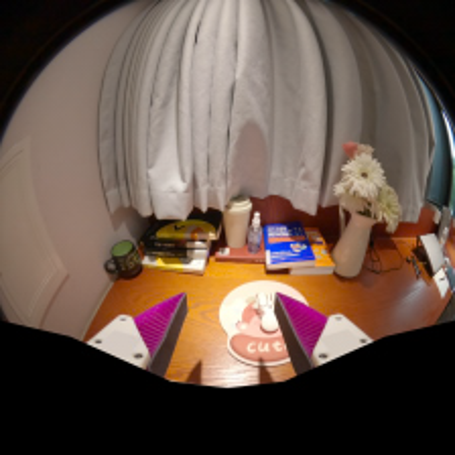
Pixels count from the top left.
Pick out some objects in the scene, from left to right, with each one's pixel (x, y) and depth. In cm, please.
1. dark green mug: [124, 263]; 45.6 cm
2. yellow black book: [198, 224]; 58.6 cm
3. orange book: [228, 252]; 56.4 cm
4. beige cup: [236, 216]; 50.6 cm
5. pink white placemat: [248, 344]; 31.2 cm
6. clear spray bottle: [254, 232]; 51.5 cm
7. blue book: [287, 244]; 53.6 cm
8. orange book: [323, 263]; 47.8 cm
9. white flower: [340, 189]; 37.2 cm
10. white vase: [348, 254]; 43.8 cm
11. white flower: [352, 204]; 34.6 cm
12. white flower: [362, 149]; 30.4 cm
13. white flower: [364, 175]; 29.5 cm
14. black cable: [374, 258]; 50.5 cm

